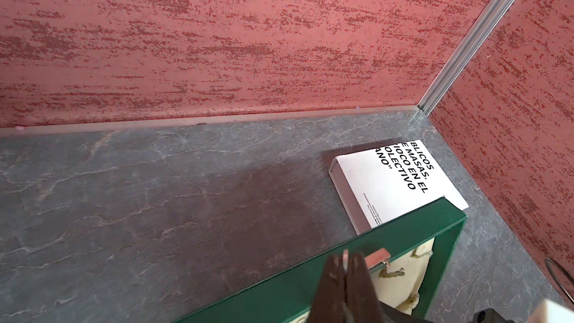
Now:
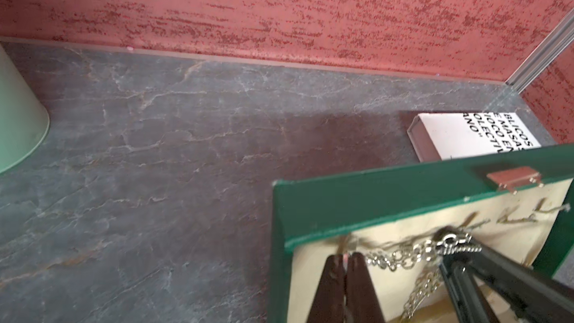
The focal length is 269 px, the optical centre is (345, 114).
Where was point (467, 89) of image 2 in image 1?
[383, 119]
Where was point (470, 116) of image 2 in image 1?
[382, 150]
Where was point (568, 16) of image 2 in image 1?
[456, 51]
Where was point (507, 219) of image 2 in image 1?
[385, 274]
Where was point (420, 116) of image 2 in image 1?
[337, 159]
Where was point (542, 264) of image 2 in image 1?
[425, 290]
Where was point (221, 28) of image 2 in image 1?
[131, 95]
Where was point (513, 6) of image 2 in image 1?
[411, 48]
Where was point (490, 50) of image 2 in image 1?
[400, 83]
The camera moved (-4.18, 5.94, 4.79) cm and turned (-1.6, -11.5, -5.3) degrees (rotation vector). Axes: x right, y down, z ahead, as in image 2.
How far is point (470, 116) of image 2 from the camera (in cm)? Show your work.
Match in image 1: (382, 150)
Lens distortion: small
With the camera's turn undone = (382, 150) rotated by (1.6, 11.5, 5.3) degrees = (436, 150)
Shift in x = 436 - 470 = -34 px
Pixels from centre = 436 - 345 = 91 px
Depth = (focal length · move right - pixels from centre · move ahead) / shift = (269 · (-4.18) - 91 · 4.79) / (-34) = (-1124.42 - 435.89) / (-34) = -1560.31 / (-34) = 45.9 cm
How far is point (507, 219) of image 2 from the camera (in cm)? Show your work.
Match in image 1: (385, 274)
Lens distortion: small, but non-square pixels can throw off triangulation
Depth ≈ 18.1 cm
